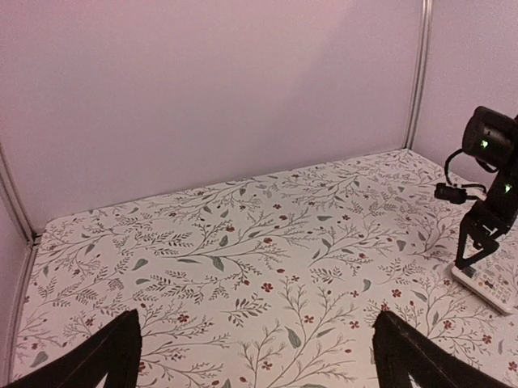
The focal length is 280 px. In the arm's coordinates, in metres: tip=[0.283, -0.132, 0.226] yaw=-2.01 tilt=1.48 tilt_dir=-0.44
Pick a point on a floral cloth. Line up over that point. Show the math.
Floral cloth: pixel (260, 279)
Going straight down, the gripper lands: below the picture
Error right in the picture ≈ 0.009 m
Error up in the picture ≈ 0.221 m
Picture right, in the arm's axes = (cos(yaw), sin(yaw)) = (cos(-2.01), sin(-2.01)) = (-0.425, -0.905)
Picture up, in the arm's axes = (-sin(yaw), cos(yaw)) = (0.905, -0.425)
Move = error right × picture right + error up × picture up = 0.009 × (-0.425, -0.905) + 0.221 × (0.905, -0.425) = (0.196, -0.102) m
Target = tip + move = (0.283, -0.132) + (0.196, -0.102) = (0.479, -0.234) m
Distance to move = √(0.196² + (-0.102)²) = 0.221 m
Lined up before moving (within 0.02 m)? 0.221 ≥ 0.02, so no
